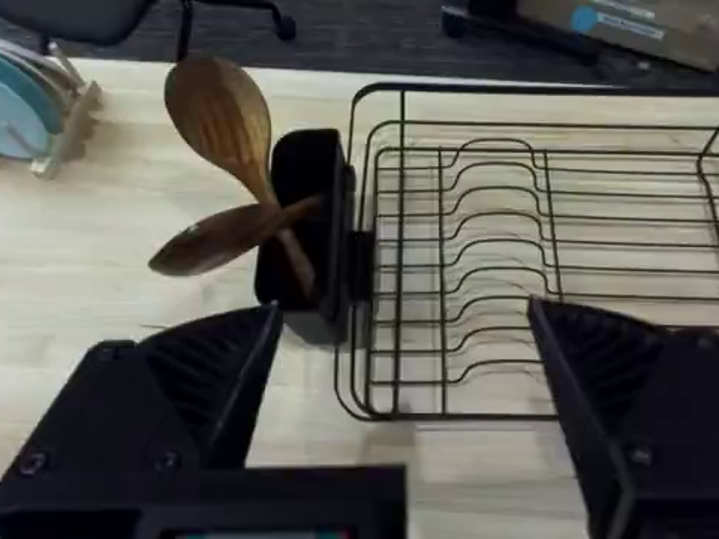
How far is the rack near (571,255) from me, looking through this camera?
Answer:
I'd say 0.523 meters.
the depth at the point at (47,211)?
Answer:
The depth is 0.577 meters.
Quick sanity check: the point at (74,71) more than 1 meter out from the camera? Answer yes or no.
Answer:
no
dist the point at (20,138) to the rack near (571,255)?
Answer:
Best guess: 0.547 meters.
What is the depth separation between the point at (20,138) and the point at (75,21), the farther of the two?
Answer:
By about 0.733 meters.
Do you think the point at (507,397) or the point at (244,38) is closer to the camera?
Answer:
Pretty sure it's the point at (507,397).
